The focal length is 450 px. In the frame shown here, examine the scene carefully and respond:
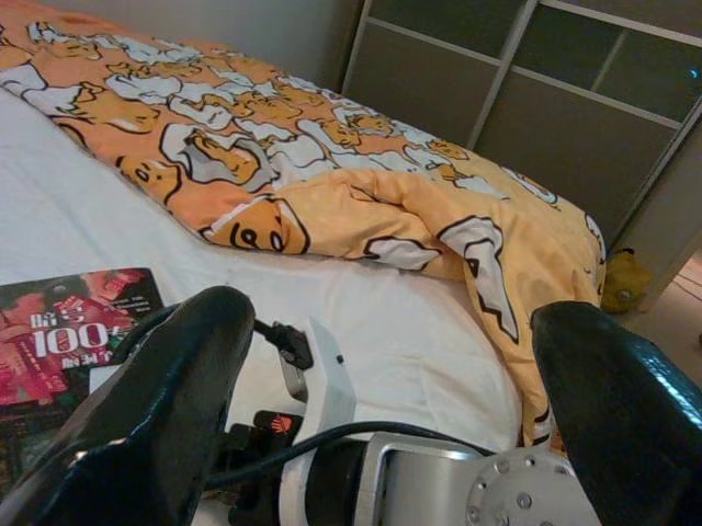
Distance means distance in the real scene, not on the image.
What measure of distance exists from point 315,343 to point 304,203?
0.982 feet

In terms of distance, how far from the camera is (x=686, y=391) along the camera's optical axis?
0.065m

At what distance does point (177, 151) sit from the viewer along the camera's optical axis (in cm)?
59.1

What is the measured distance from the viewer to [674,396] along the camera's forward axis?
0.064 metres

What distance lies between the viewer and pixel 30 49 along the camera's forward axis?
0.768 m

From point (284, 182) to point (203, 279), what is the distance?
246 mm

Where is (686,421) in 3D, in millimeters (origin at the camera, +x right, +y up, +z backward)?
(45, -21, -61)

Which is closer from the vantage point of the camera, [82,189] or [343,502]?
[343,502]

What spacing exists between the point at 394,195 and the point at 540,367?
1.685 feet

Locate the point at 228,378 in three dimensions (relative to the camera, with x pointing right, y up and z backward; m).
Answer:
(-0.026, -0.022, -0.088)

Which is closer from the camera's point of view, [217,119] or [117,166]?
[117,166]

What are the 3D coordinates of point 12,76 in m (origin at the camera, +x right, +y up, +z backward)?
(-0.523, 0.286, -0.669)

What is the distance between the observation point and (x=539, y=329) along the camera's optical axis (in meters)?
0.101

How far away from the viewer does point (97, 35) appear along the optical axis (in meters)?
0.964

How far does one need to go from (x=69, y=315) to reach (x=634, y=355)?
0.371 meters

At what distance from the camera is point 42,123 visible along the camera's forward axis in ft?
1.918

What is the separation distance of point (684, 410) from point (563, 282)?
0.574 metres

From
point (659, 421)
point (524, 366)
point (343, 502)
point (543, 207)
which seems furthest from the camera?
point (543, 207)

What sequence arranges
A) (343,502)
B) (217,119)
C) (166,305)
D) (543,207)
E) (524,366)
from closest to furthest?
(343,502)
(166,305)
(524,366)
(217,119)
(543,207)

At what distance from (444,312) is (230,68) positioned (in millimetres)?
898

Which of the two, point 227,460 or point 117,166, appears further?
point 117,166

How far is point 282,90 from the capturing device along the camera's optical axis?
105.1 centimetres

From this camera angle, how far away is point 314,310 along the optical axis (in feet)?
1.417
